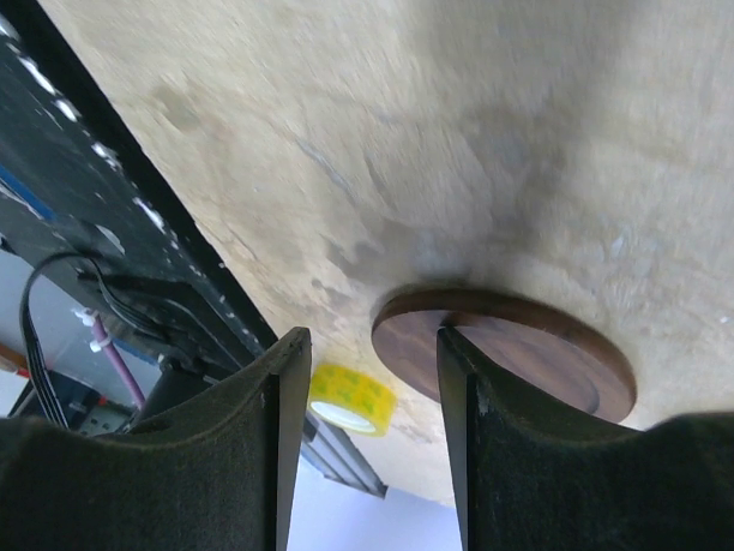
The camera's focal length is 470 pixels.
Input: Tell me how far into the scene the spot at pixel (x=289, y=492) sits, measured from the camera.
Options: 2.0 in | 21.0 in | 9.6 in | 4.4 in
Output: 4.4 in
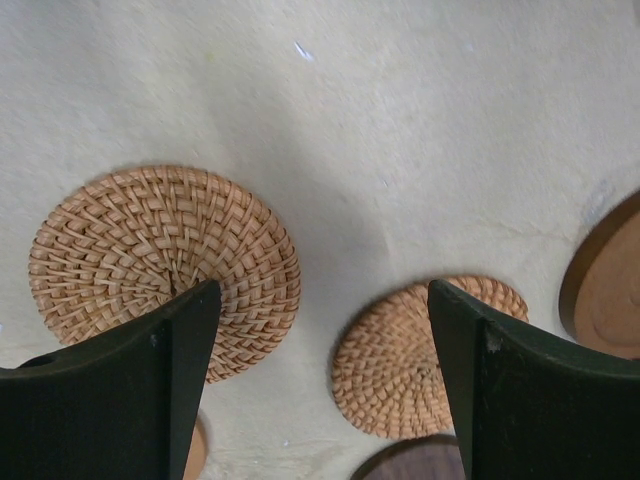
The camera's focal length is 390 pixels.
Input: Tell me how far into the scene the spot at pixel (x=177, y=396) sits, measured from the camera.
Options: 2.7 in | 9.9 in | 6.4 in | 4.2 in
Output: 4.2 in
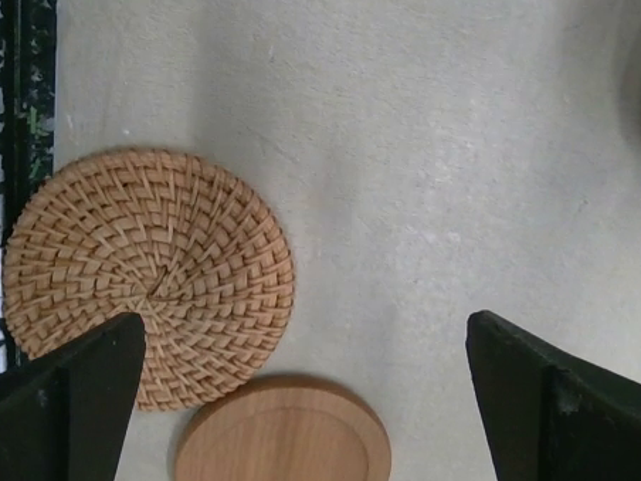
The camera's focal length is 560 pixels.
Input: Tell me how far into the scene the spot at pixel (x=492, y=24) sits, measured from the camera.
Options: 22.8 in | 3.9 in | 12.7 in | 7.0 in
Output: 7.0 in
